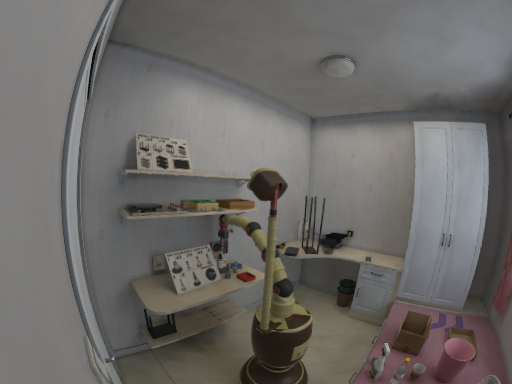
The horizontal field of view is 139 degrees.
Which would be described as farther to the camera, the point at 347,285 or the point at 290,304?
the point at 347,285

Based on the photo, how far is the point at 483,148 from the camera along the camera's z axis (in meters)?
1.13

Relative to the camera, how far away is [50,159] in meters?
0.17

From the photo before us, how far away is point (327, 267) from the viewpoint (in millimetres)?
2817

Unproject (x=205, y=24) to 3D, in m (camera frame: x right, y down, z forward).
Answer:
(-0.329, -1.091, 1.050)

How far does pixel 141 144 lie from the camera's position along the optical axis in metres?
1.29

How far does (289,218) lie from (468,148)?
232.5cm

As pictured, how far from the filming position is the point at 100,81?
107.5 centimetres

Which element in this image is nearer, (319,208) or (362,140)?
(362,140)

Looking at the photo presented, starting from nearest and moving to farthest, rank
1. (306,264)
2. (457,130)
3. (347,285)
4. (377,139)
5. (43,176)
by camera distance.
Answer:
(43,176)
(457,130)
(377,139)
(347,285)
(306,264)

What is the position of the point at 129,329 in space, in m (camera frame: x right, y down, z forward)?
(-1.078, 1.171, 1.310)

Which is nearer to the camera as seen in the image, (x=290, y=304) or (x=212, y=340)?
(x=290, y=304)

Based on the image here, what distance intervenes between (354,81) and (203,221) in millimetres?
1928

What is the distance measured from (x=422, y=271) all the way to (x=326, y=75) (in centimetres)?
214.6

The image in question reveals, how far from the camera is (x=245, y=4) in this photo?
0.87 m

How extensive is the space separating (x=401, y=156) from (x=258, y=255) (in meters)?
2.11

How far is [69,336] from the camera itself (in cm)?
13.7

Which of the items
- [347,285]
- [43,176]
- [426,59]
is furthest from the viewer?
[347,285]

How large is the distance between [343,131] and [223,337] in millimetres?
2914

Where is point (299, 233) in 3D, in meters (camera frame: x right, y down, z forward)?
(0.620, 0.591, 2.935)

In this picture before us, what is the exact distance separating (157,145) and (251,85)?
121.9cm

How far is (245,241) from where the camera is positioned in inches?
87.76

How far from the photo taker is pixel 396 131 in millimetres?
2147
